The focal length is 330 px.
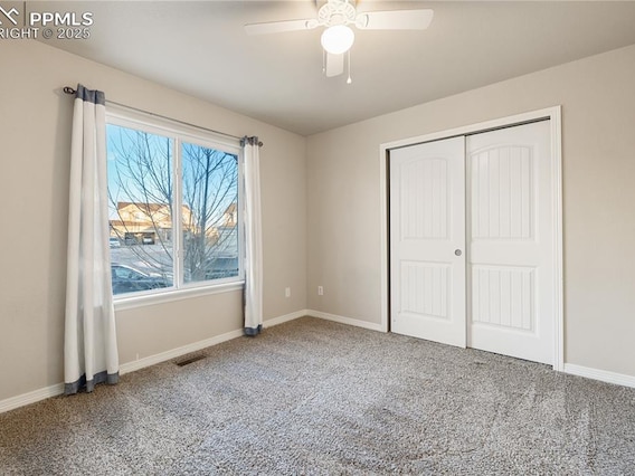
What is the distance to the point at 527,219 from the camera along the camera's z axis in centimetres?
285

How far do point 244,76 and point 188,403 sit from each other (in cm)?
252

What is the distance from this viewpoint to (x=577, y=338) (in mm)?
2589

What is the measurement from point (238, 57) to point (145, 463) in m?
2.60

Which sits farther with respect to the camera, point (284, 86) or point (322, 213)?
point (322, 213)

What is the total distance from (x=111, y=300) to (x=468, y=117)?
3.42 meters

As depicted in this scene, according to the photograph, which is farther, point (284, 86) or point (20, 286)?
point (284, 86)

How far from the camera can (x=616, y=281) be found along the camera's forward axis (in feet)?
7.98

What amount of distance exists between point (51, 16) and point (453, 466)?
11.0ft

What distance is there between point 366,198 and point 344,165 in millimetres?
512

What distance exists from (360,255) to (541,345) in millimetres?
1903

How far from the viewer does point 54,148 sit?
224 centimetres

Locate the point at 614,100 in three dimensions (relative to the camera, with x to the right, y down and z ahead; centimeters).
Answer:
(215, -100, 242)

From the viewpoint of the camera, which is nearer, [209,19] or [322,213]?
[209,19]

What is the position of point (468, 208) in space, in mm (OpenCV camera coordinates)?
(1451, -284, 3175)

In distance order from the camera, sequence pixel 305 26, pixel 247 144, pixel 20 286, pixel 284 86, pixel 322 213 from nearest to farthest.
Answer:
pixel 305 26
pixel 20 286
pixel 284 86
pixel 247 144
pixel 322 213

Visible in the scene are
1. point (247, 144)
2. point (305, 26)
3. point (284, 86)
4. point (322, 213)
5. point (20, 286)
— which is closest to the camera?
point (305, 26)

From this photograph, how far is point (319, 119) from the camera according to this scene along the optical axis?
373cm

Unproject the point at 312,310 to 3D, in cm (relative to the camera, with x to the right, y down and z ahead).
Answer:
(-7, 97, 438)

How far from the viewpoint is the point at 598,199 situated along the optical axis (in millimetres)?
2490

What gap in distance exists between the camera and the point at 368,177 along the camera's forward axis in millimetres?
3807

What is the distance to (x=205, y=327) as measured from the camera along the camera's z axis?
3.24m

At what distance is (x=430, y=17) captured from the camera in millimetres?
1651
